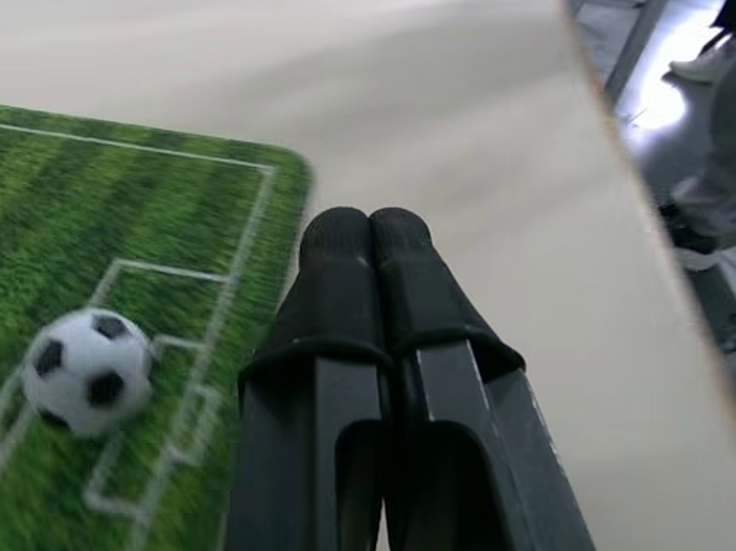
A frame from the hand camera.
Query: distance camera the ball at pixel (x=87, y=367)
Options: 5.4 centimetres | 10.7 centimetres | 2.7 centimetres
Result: 10.7 centimetres
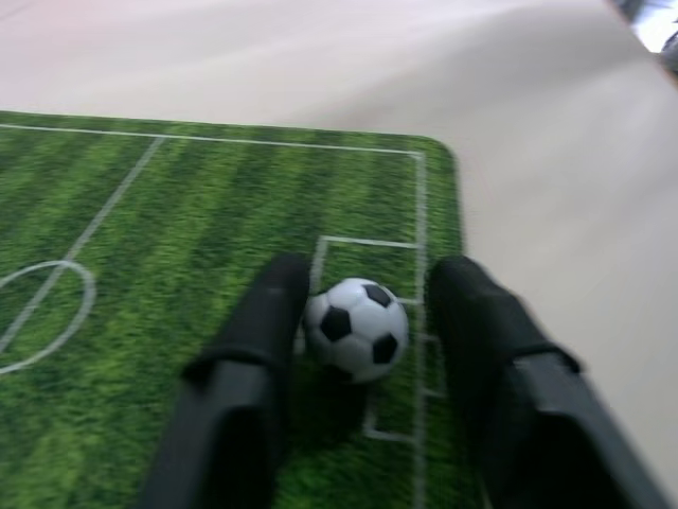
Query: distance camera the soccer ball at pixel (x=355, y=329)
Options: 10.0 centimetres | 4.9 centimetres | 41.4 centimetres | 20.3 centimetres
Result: 10.0 centimetres
